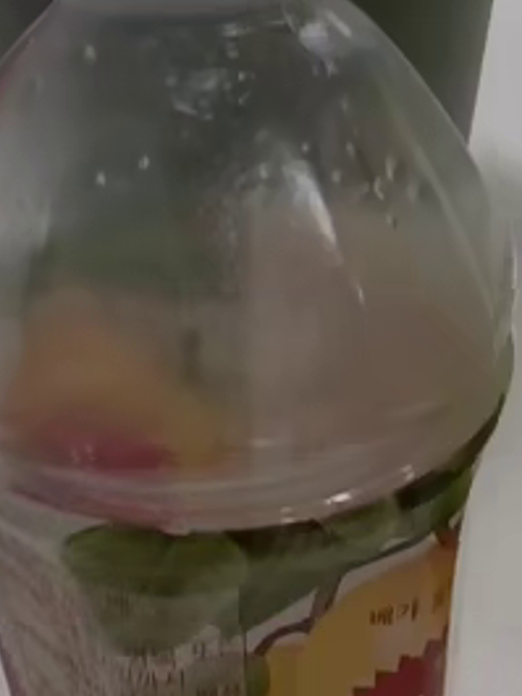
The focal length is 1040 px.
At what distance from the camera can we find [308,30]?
95 mm

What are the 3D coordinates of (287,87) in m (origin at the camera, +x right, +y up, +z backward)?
(0.002, 0.024, -0.093)

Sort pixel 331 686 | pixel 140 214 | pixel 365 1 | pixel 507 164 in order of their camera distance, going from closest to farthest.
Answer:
pixel 140 214 < pixel 331 686 < pixel 365 1 < pixel 507 164

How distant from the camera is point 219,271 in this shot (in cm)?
9.3

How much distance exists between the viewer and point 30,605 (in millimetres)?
115

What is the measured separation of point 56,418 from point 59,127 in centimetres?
2.7

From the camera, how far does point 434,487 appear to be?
105 millimetres

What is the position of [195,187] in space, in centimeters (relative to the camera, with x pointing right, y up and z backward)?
(-0.6, 1.4, -9.2)

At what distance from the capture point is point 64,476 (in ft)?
0.324

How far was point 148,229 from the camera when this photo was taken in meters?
0.093

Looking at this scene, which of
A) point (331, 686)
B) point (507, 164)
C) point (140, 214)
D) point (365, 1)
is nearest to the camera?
point (140, 214)

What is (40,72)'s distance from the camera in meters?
0.096

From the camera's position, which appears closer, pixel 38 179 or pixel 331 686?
pixel 38 179

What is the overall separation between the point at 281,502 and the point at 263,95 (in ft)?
0.124

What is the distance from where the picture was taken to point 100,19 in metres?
0.090

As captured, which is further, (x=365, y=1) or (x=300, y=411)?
(x=365, y=1)

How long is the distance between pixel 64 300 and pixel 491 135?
42.3 cm

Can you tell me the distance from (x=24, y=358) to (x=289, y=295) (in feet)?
0.084

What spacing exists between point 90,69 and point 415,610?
6.7 centimetres

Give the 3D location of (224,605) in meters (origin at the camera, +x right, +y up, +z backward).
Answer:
(-0.004, -0.026, -0.104)

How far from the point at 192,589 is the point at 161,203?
3.8cm

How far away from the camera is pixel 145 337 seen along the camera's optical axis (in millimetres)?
94

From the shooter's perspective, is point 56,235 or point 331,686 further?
point 331,686
